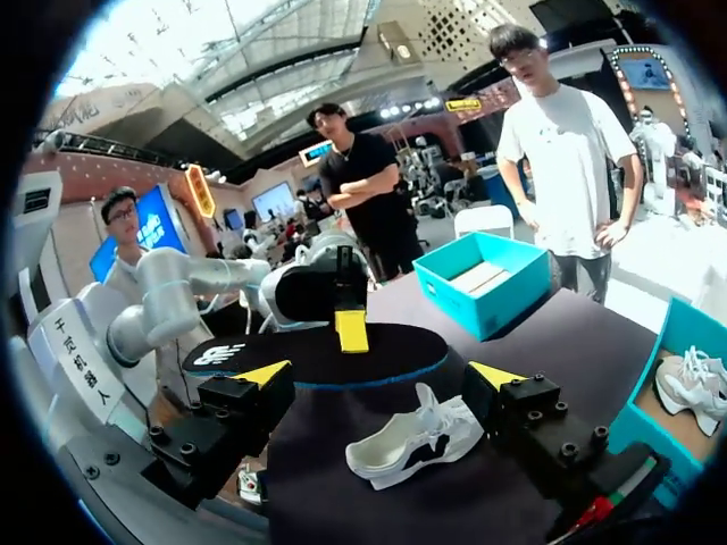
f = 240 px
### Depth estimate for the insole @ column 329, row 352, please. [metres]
0.185 metres.

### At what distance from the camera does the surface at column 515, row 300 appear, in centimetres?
56.7 centimetres.

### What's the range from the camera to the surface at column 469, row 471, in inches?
11.7 inches.

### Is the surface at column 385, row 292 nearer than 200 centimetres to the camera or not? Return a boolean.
True

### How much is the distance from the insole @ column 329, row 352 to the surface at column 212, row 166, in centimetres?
716.7 centimetres.

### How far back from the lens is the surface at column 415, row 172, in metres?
4.682 metres.

